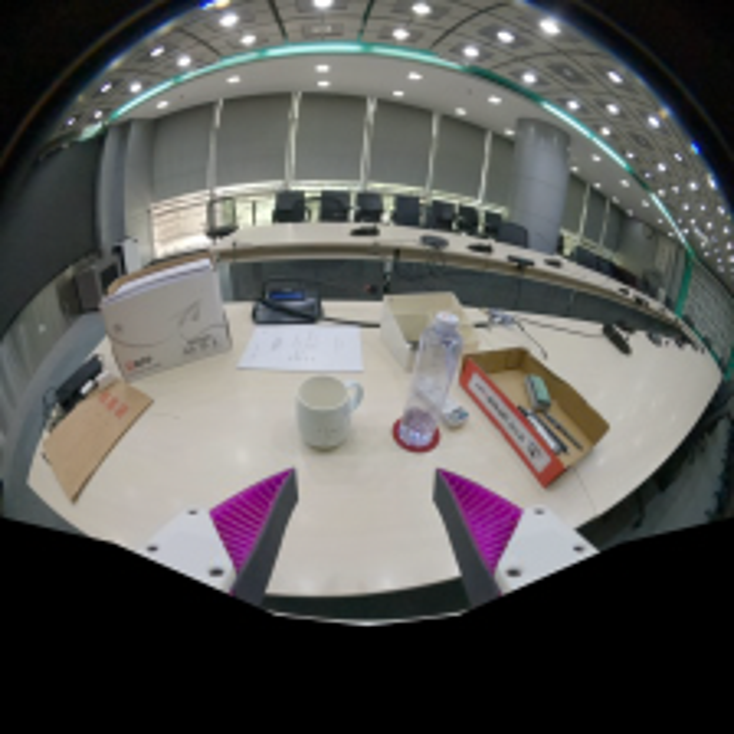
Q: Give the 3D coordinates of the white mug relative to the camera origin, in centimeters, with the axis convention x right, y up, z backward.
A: -7.2, -7.7, -41.2
